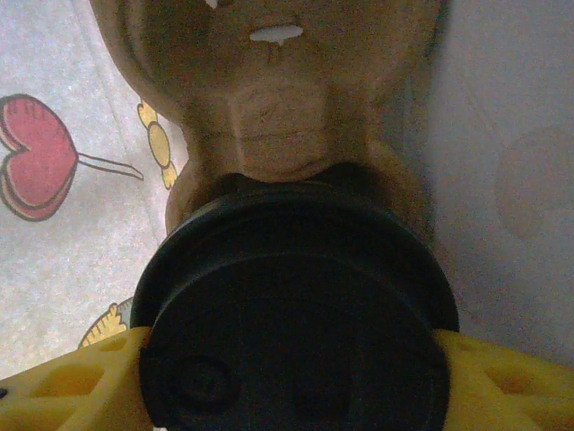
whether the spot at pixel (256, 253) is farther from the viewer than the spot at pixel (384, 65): Nope.
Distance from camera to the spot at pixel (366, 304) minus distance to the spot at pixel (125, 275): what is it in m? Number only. -0.052
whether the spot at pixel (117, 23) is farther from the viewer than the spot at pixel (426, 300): Yep.
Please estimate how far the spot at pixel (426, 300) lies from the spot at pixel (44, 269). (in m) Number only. 0.096
